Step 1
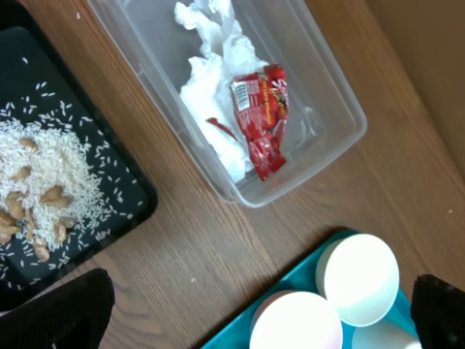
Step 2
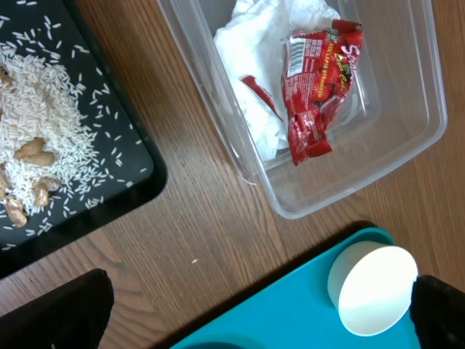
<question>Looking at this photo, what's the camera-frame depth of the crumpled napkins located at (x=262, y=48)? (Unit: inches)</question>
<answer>11.1 in</answer>
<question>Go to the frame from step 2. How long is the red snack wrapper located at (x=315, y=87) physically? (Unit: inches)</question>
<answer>4.4 in</answer>
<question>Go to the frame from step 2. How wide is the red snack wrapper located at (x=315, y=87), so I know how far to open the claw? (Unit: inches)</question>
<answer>2.4 in</answer>
